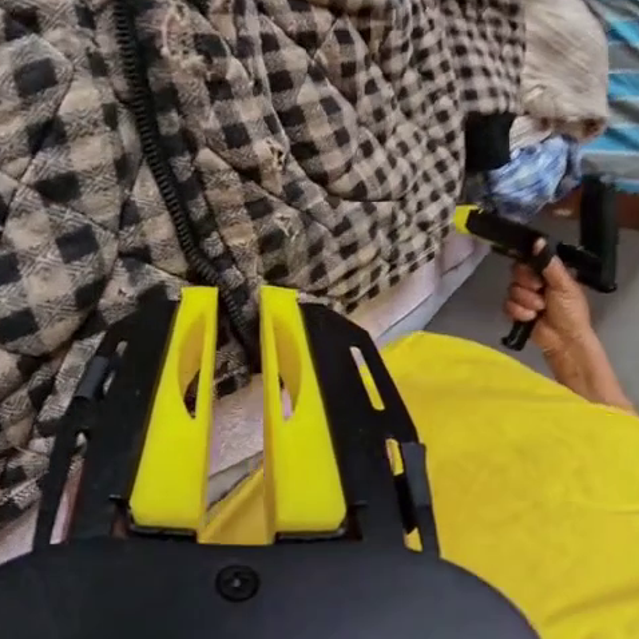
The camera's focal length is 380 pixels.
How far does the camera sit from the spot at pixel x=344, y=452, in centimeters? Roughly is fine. 8 centimeters.
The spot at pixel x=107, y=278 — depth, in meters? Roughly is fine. 0.12 meters.
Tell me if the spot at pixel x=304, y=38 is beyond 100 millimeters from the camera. Yep.
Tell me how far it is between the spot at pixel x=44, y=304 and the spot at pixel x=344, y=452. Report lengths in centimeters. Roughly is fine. 10 centimeters.
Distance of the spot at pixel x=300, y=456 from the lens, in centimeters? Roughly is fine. 8 centimeters.
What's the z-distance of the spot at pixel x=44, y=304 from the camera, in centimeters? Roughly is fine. 10 centimeters.
